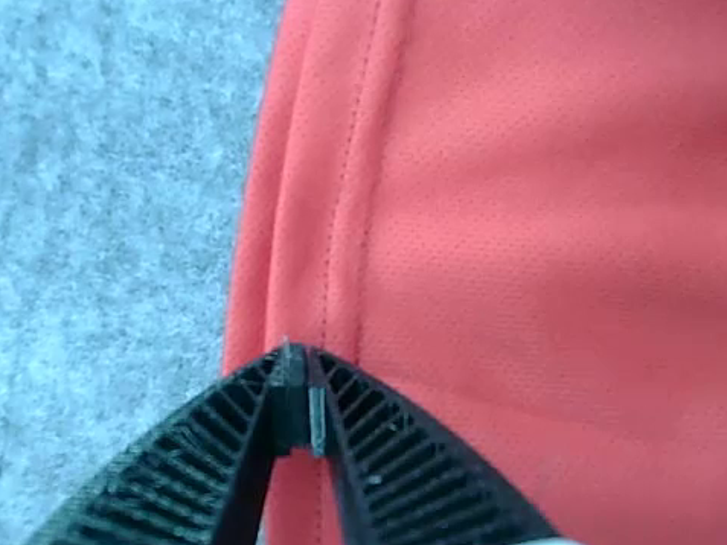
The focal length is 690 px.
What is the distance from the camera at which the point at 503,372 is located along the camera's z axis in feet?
0.429

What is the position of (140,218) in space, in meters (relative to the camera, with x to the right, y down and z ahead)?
(-0.046, -0.011, 0.141)

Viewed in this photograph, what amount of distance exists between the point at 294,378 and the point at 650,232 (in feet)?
0.226

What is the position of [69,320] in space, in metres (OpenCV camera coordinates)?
(-0.061, 0.010, 0.142)

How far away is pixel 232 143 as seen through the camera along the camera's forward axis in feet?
0.462

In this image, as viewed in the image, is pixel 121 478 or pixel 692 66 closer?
pixel 121 478

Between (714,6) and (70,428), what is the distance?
149mm

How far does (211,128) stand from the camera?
0.141 m

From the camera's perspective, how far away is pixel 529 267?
0.127 m

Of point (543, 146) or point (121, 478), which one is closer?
point (121, 478)

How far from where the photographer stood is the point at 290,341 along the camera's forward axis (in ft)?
0.422

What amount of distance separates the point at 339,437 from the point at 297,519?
0.131ft

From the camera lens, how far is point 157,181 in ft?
0.463

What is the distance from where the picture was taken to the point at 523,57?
13.1cm

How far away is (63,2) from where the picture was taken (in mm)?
140

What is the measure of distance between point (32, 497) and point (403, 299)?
0.288 feet

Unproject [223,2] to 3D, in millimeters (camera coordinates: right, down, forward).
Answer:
(-29, -55, 140)

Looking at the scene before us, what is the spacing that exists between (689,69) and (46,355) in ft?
0.450

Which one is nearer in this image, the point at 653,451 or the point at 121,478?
the point at 121,478

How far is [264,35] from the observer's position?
0.459 feet

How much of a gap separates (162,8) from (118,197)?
40 mm
